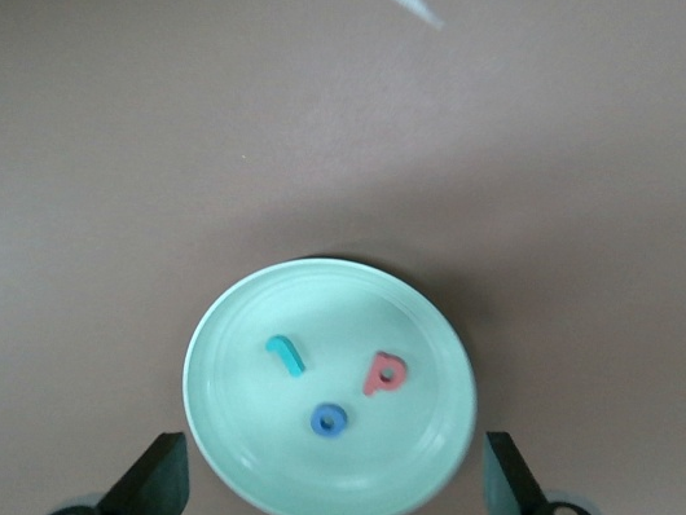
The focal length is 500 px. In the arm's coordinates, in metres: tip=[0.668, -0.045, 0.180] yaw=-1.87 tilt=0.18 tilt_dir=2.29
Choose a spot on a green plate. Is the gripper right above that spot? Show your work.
Green plate: at (229, 449)
Going straight down, the gripper lands at: (377, 286)
Offset right in the image: about -0.106 m
Offset up in the image: about -0.120 m
Image right, in the arm's axes = (cos(yaw), sin(yaw)) = (cos(-1.87), sin(-1.87)) = (-0.295, -0.956)
Image up, in the arm's axes = (-sin(yaw), cos(yaw)) = (0.956, -0.295)
Move = offset right * image right + offset up * image up = -0.106 * (-0.295, -0.956) + (-0.120) * (0.956, -0.295) = (-0.083, 0.137) m
New position = tip + move = (0.668, -0.045) + (-0.083, 0.137) = (0.585, 0.092) m
Distance to move = sqrt((-0.083)^2 + 0.137^2) = 0.160 m
Lined up (within 0.02 m)? 0.160 >= 0.02, so no
